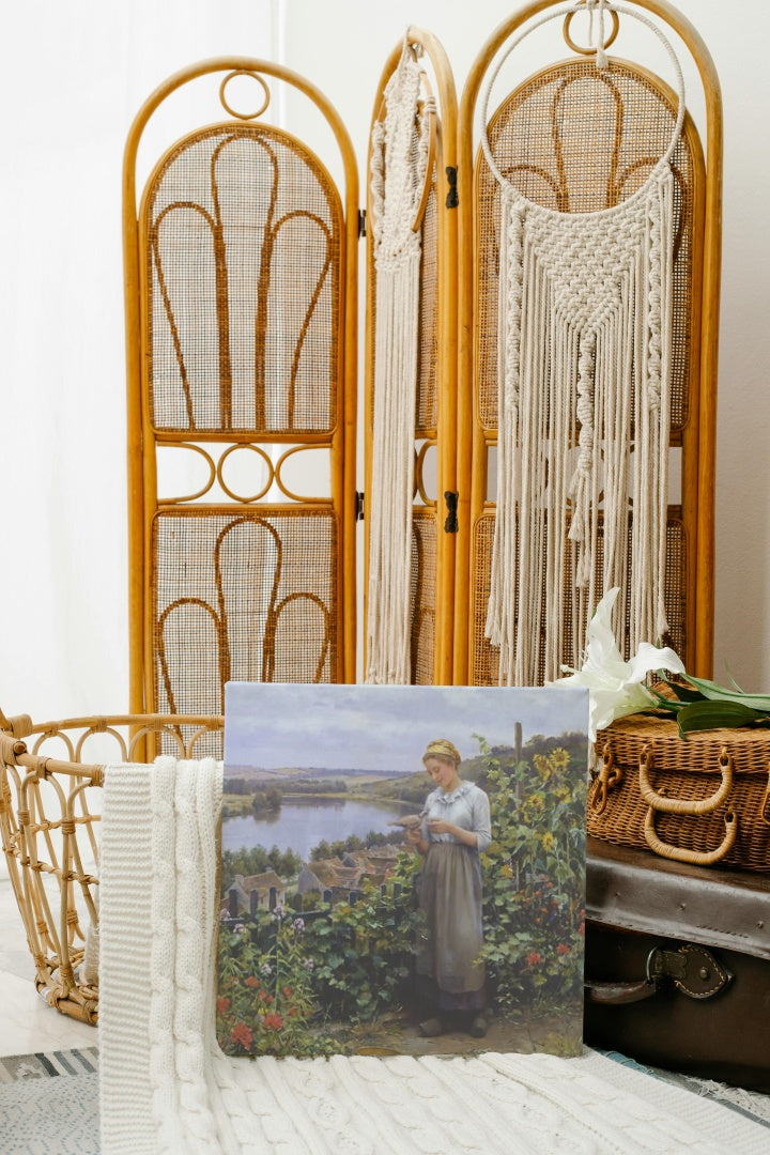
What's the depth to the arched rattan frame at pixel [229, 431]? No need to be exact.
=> 3.3 meters.
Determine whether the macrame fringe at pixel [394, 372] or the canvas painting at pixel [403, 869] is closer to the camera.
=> The canvas painting.
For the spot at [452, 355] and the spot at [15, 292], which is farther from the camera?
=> The spot at [15, 292].
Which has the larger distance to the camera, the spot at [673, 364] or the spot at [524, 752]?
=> The spot at [673, 364].
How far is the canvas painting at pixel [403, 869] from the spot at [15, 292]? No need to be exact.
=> 1.9 meters.
